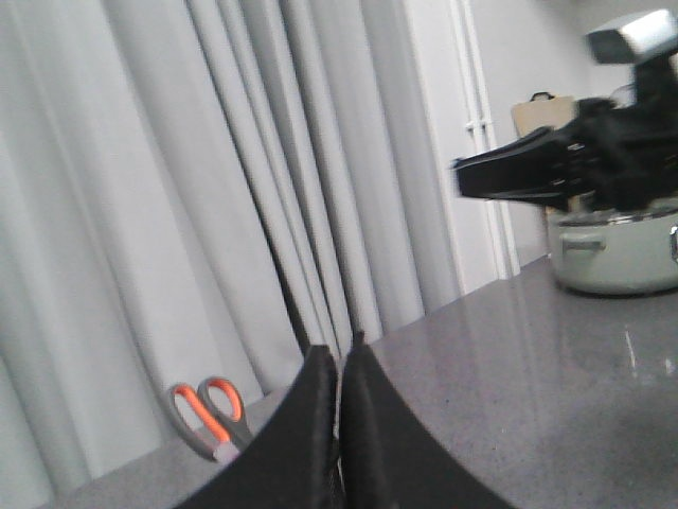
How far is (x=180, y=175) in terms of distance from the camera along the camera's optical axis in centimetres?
73.0

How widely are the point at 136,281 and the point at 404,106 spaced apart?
584 millimetres

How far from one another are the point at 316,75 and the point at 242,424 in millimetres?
585

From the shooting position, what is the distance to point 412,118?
1003 millimetres

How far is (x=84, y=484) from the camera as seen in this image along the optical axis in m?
0.632

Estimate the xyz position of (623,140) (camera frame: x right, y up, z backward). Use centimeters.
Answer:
(16.8, 5.5, -31.3)

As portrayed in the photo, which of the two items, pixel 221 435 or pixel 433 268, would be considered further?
pixel 433 268

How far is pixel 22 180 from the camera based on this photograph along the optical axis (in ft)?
1.969

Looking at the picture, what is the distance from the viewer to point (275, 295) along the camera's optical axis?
0.800m

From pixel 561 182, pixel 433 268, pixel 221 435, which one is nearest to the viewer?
pixel 561 182

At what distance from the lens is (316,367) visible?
0.322ft

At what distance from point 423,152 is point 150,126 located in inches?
20.45

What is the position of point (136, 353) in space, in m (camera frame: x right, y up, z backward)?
(-0.264, -0.156, -0.681)

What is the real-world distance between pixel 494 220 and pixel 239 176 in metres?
0.590

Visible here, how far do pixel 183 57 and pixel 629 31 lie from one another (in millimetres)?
569

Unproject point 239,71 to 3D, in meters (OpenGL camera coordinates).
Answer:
(-0.149, 0.242, -0.783)

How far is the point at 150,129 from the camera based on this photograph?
702mm

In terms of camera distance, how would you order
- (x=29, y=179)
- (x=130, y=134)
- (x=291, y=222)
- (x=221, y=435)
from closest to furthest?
(x=221, y=435), (x=29, y=179), (x=130, y=134), (x=291, y=222)

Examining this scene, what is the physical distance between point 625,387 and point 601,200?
0.385 m

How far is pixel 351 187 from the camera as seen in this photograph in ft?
2.925

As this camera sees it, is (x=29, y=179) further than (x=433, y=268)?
No

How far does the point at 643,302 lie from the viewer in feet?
2.736

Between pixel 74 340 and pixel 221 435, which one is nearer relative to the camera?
pixel 221 435
